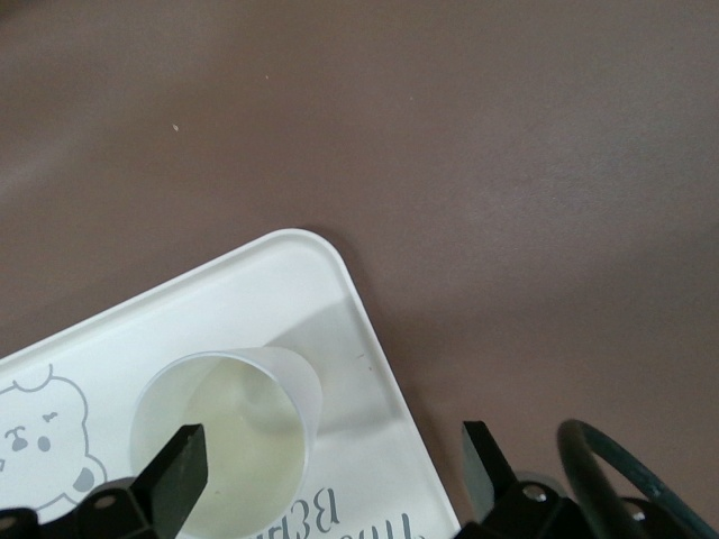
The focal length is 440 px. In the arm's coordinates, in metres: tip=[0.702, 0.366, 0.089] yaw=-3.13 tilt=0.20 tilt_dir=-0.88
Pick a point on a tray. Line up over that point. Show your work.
Tray: pixel (281, 291)
Going straight down, the gripper lands at: (361, 379)
Gap right in the picture ~ -0.046 m
Gap up in the picture ~ 0.053 m
Picture right, in the arm's axes = (cos(yaw), sin(yaw)) = (cos(-3.13), sin(-3.13)) = (-1.000, -0.012)
Picture up, in the arm's axes = (-sin(yaw), cos(yaw)) = (0.012, -1.000)
Move = gap right * picture right + gap up * picture up = -0.046 * (-1.000, -0.012) + 0.053 * (0.012, -1.000) = (0.047, -0.052) m
Goal = tip + move = (0.702, 0.366) + (0.047, -0.052) = (0.749, 0.314) m
Distance to move = sqrt(0.047**2 + (-0.052)**2) = 0.070 m
Already lined up (within 0.02 m)? 0.070 >= 0.02, so no
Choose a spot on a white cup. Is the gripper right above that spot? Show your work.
White cup: pixel (255, 398)
Going straight down, the gripper lands at: (361, 379)
Gap right in the picture ~ -0.063 m
Gap up in the picture ~ -0.011 m
Picture right, in the arm's axes = (cos(yaw), sin(yaw)) = (cos(-3.13), sin(-3.13)) = (-1.000, -0.012)
Picture up, in the arm's axes = (-sin(yaw), cos(yaw)) = (0.012, -1.000)
Move = gap right * picture right + gap up * picture up = -0.063 * (-1.000, -0.012) + (-0.011) * (0.012, -1.000) = (0.063, 0.012) m
Goal = tip + move = (0.702, 0.366) + (0.063, 0.012) = (0.765, 0.378) m
Distance to move = sqrt(0.063**2 + 0.012**2) = 0.064 m
Lined up (within 0.02 m)? 0.064 >= 0.02, so no
